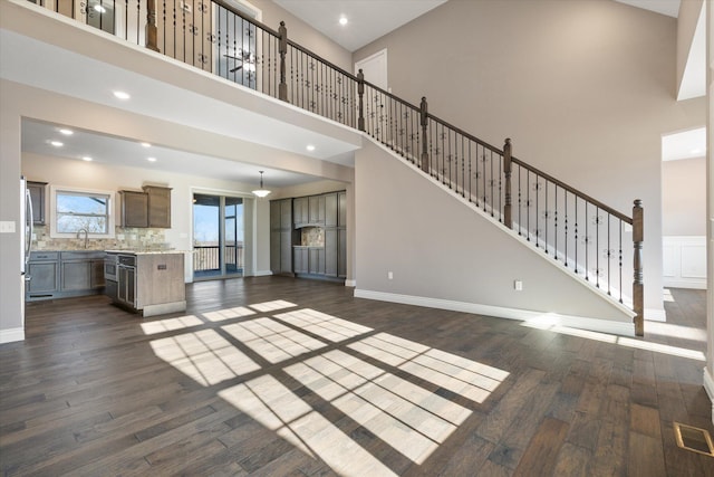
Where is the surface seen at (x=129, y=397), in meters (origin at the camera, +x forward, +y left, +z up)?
(2.16, 1.54, -1.08)

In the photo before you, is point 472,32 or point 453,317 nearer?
point 453,317

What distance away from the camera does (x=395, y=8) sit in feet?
21.2

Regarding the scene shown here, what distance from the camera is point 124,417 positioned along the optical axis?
192 centimetres

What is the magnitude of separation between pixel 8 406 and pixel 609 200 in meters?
6.50

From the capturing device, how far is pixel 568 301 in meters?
3.85

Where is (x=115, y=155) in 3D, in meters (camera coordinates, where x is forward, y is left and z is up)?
(6.01, 4.56, 1.56)

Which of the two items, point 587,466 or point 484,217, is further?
point 484,217

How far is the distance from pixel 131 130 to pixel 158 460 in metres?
4.09

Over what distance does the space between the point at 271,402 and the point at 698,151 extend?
8.14 metres

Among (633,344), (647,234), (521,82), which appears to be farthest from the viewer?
(521,82)

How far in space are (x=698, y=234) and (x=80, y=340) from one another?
409 inches

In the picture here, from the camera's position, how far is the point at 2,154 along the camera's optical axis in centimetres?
326

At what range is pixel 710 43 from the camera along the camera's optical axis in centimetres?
210

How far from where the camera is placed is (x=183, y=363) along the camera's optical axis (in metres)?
2.75

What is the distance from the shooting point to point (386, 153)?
5.55 meters

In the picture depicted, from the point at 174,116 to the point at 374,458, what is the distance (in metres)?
4.62

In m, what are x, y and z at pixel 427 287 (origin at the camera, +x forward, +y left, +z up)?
(5.07, -1.13, -0.78)

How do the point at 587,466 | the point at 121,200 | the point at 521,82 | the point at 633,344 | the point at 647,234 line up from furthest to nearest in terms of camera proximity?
the point at 121,200 > the point at 521,82 > the point at 647,234 > the point at 633,344 > the point at 587,466

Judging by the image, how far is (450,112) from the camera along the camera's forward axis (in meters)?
6.09

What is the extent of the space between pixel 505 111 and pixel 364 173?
2619mm

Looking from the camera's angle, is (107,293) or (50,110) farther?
(107,293)

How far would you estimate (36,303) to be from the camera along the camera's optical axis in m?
5.51
